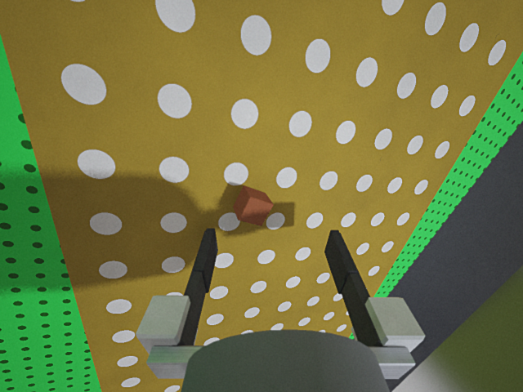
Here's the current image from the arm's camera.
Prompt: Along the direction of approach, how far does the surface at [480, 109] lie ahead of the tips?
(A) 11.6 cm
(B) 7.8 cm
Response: B

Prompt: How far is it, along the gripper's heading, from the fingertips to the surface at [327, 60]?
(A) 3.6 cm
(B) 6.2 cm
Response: A

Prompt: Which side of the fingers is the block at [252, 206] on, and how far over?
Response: 1.2 cm left

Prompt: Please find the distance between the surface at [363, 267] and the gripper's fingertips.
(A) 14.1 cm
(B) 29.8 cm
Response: A

